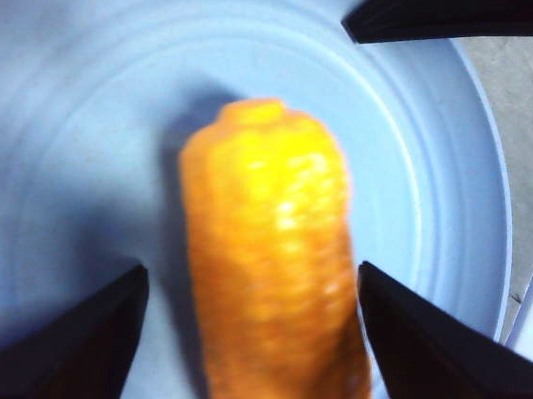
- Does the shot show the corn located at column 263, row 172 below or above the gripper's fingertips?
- above
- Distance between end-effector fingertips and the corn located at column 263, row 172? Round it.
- approximately 4 centimeters
